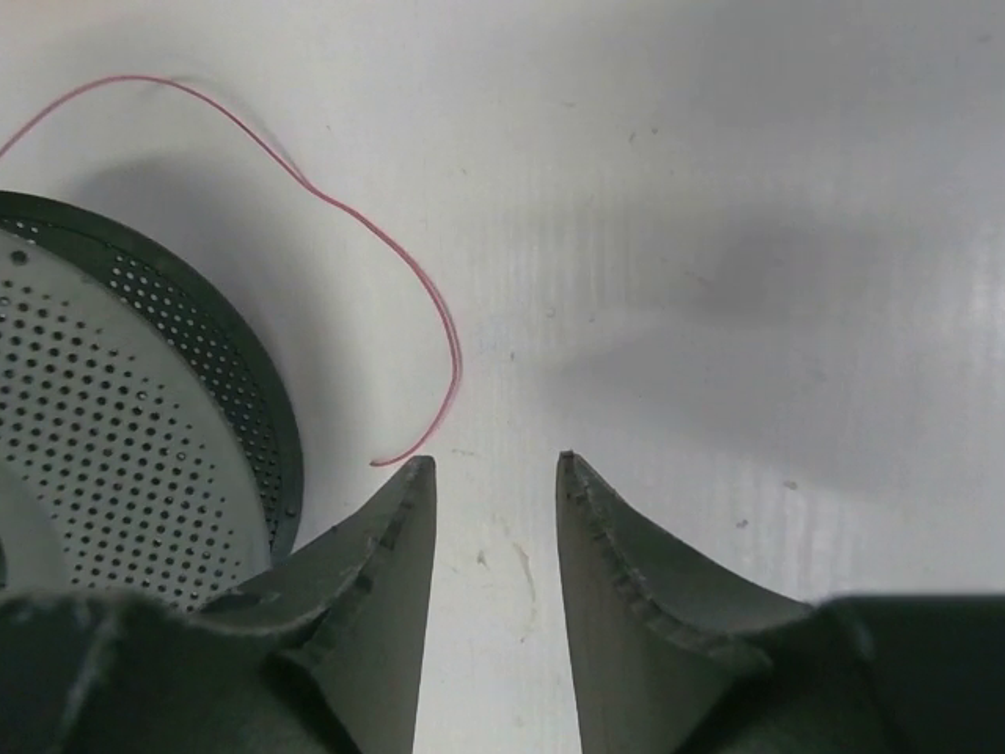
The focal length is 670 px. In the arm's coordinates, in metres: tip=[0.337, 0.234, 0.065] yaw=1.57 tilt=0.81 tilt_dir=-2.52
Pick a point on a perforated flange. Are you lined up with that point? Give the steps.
Perforated flange: at (18, 393)
Where the gripper would land, going straight down: (582, 397)
Offset right in the image: about -0.123 m
Offset up in the image: about 0.005 m
Image right, in the arm's axes = (cos(yaw), sin(yaw)) = (cos(1.57), sin(1.57)) = (0.001, 1.000)
Image up, in the arm's axes = (-sin(yaw), cos(yaw)) = (-1.000, 0.001)
Move = offset right * image right + offset up * image up = -0.123 * (0.001, 1.000) + 0.005 * (-1.000, 0.001) = (-0.005, -0.123) m
Target = tip + move = (0.337, 0.234) + (-0.005, -0.123) = (0.332, 0.111) m
Length of the move = sqrt((-0.005)^2 + (-0.123)^2) = 0.123 m
Lined up (within 0.02 m)? 0.123 >= 0.02, so no
